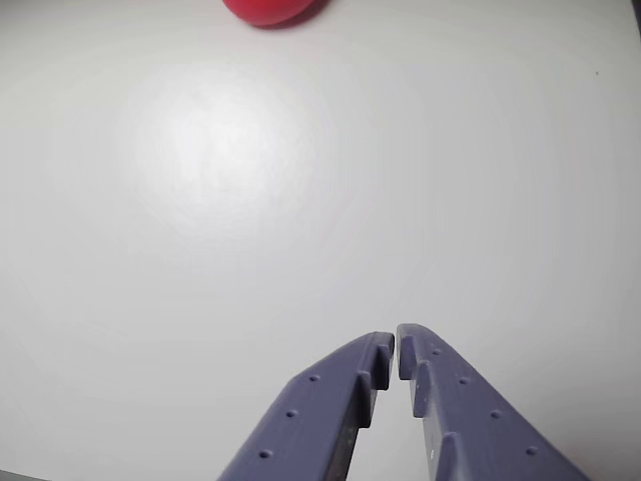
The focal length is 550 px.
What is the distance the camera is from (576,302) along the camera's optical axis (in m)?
0.29

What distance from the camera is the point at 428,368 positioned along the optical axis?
11.3 centimetres

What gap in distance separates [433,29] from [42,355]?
31.6 centimetres

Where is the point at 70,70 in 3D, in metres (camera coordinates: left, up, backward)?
(0.192, 0.110, -0.299)

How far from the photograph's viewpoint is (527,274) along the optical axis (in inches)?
11.59

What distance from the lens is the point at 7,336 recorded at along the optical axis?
284mm

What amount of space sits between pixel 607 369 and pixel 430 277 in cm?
12.5

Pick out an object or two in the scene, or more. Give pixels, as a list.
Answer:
- red ball [272, 11]

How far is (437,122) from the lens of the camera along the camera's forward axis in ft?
0.99

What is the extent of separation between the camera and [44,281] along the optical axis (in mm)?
288

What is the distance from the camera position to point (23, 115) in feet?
0.97

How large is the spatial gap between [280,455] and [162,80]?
27.5 centimetres

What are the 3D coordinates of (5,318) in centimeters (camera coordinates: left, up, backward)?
(23.5, -5.3, -28.5)

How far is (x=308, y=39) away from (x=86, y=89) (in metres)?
0.15

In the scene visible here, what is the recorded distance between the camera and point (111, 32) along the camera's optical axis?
30.1 cm
